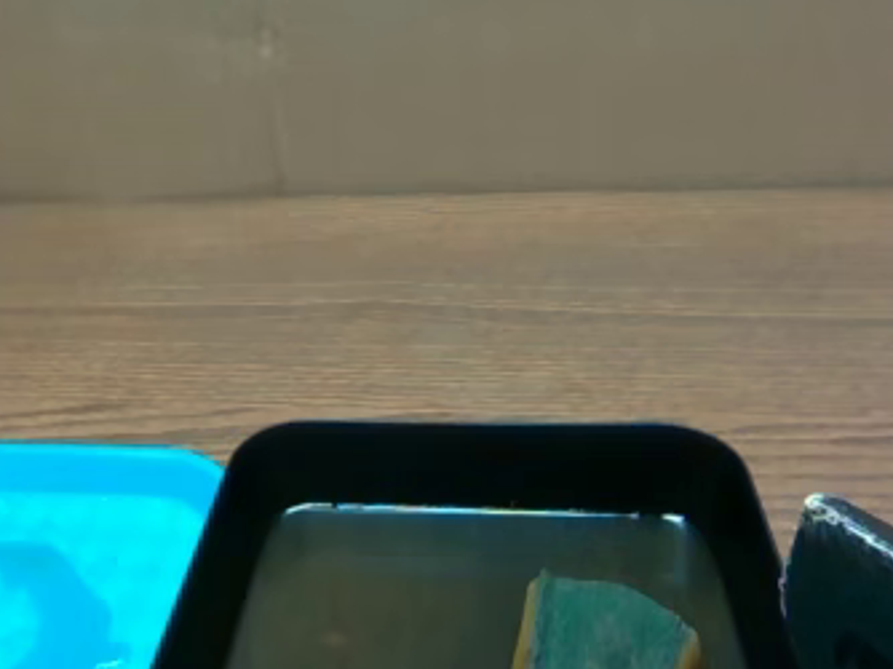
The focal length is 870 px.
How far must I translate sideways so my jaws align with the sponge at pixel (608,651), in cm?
right 6.9 cm
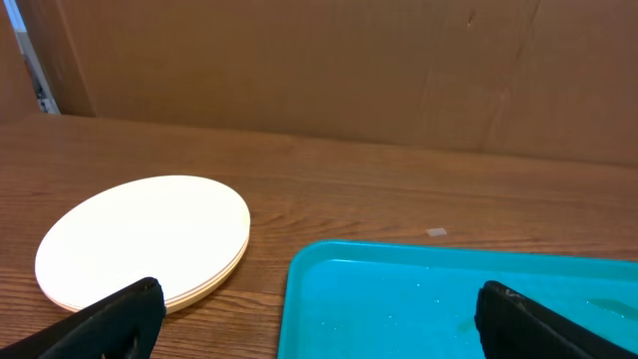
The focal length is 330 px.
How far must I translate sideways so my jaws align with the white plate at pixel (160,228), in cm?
left 17.4 cm
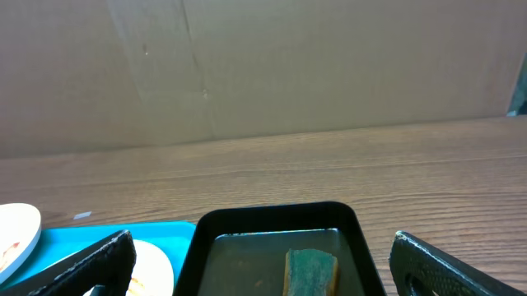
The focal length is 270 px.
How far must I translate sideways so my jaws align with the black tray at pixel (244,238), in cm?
left 2.3 cm
